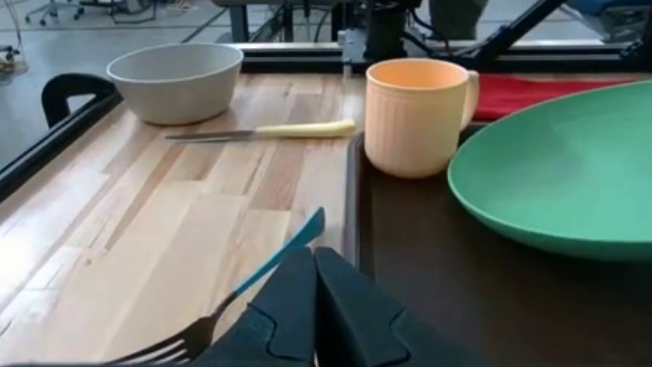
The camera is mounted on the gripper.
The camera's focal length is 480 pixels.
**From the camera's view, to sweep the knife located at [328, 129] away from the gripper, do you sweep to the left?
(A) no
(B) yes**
(A)

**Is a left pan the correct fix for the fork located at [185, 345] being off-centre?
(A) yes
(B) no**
(A)

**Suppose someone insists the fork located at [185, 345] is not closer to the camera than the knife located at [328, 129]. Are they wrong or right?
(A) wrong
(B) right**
(A)

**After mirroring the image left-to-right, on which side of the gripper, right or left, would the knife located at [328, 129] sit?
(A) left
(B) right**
(A)

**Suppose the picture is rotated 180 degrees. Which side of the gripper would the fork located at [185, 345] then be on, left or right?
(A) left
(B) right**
(B)

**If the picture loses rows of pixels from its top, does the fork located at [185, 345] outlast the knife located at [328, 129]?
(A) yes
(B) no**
(A)

